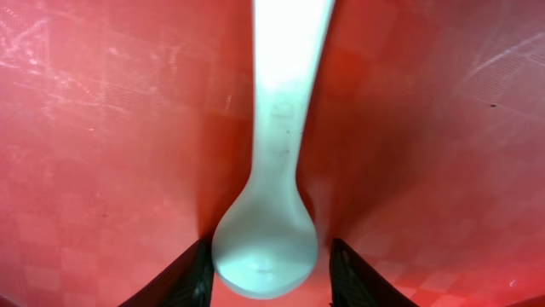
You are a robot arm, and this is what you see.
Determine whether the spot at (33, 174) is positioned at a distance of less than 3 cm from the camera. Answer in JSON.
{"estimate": false}

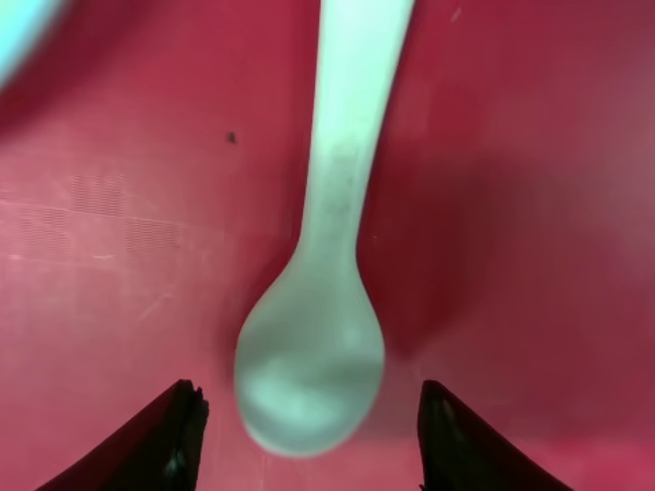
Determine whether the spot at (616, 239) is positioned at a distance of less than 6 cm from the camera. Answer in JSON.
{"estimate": false}

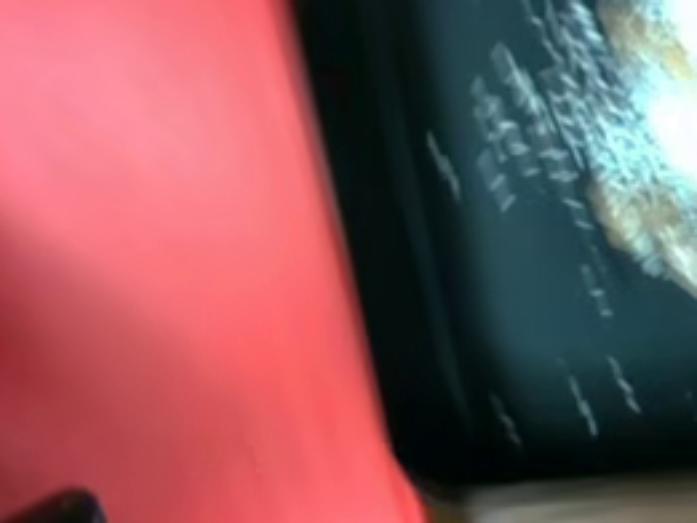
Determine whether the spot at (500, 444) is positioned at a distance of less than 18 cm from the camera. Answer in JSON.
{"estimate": false}

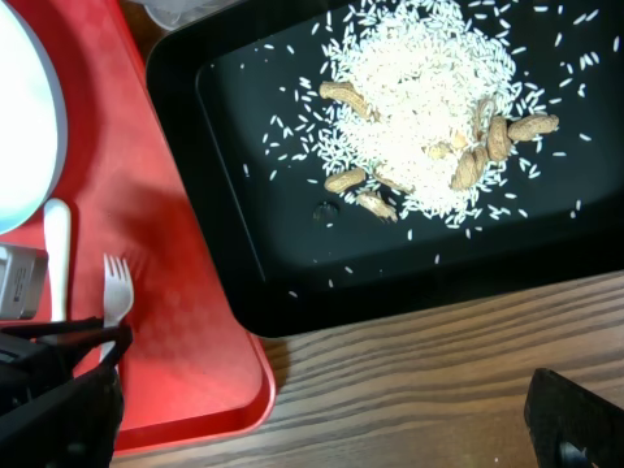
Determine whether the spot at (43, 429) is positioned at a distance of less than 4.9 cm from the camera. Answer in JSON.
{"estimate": false}

